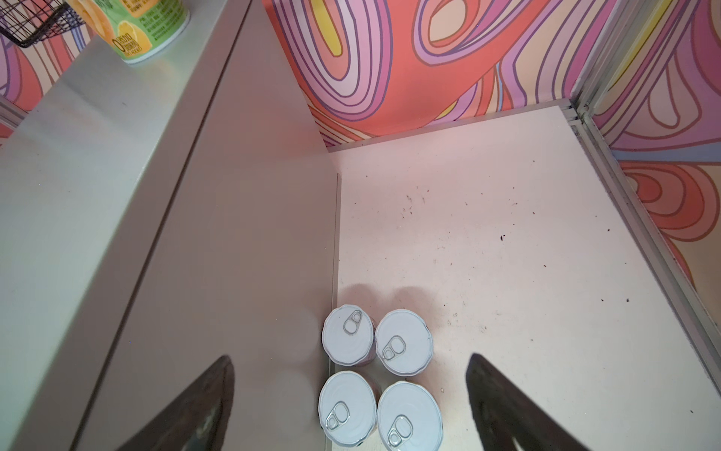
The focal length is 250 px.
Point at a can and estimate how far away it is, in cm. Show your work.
Position in the image: (409, 420)
Edges: (376, 416), (441, 416)
Size in pixels = 441 − 376 = 65 px
Actual size ≈ 7.4 cm
Depth = focal length × actual size / size in pixels = 250 × 7.4 / 65 = 28.5 cm
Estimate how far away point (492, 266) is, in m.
0.398
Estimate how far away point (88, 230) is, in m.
0.130
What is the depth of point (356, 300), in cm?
43.4
